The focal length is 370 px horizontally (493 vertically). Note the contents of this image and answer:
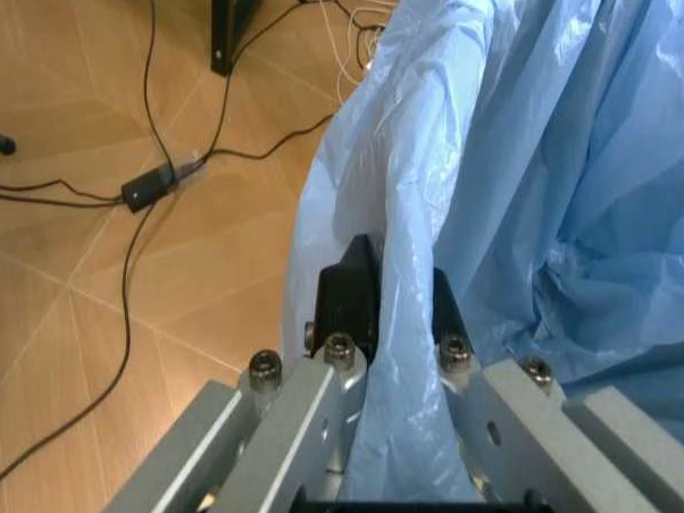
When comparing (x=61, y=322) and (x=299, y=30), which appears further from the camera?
(x=299, y=30)

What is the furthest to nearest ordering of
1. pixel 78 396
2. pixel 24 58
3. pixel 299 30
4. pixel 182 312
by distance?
pixel 299 30 > pixel 24 58 > pixel 182 312 > pixel 78 396

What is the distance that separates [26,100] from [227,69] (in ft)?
1.665

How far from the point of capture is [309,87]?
1250mm

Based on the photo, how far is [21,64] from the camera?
968mm

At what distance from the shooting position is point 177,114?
1046 mm

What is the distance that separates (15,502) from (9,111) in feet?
2.268

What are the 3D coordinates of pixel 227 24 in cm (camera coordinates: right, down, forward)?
(-32.4, -49.3, 104.6)

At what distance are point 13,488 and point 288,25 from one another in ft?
4.037

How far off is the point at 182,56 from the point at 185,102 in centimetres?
15.1

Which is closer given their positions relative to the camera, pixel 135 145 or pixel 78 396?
pixel 78 396

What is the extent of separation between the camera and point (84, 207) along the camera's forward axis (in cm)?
86.2

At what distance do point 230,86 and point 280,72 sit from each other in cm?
18.1

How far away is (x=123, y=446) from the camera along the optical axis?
704 mm

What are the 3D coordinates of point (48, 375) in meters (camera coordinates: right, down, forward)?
(-0.568, 0.172, 0.712)

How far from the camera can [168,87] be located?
1072 millimetres

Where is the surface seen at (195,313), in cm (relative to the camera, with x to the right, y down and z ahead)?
(-33.3, 9.9, 84.1)

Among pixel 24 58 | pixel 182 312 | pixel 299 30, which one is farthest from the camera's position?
pixel 299 30

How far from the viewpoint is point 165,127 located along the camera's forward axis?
101.4cm

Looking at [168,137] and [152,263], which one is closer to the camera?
[152,263]

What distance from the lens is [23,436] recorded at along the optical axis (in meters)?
0.665

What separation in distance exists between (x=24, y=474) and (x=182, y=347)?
29.5 centimetres

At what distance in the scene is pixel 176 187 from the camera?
95.3 cm
